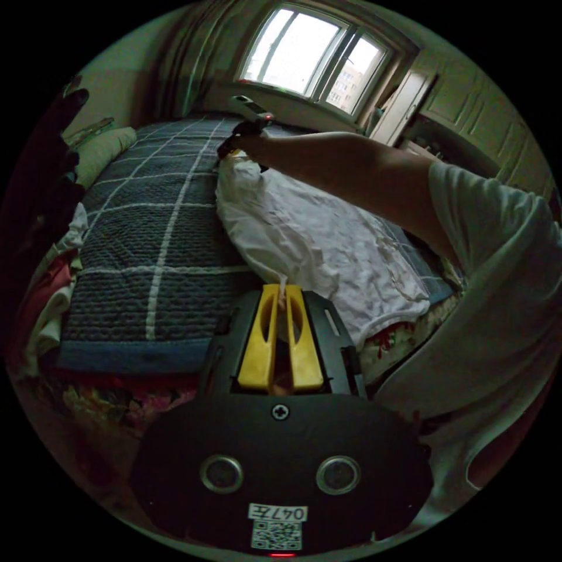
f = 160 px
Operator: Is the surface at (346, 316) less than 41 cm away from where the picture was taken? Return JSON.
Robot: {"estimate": true}
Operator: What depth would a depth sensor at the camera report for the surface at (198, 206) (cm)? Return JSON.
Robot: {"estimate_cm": 29.9}
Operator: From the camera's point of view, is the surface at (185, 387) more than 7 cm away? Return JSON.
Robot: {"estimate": true}
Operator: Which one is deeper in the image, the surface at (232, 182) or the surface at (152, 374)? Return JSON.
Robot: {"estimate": "surface at (232, 182)"}
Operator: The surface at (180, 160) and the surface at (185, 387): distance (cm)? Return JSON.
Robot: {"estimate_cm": 62.3}
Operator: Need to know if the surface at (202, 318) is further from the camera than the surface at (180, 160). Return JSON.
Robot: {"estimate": false}
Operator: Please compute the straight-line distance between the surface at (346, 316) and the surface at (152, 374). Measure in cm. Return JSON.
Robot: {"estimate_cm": 29.4}
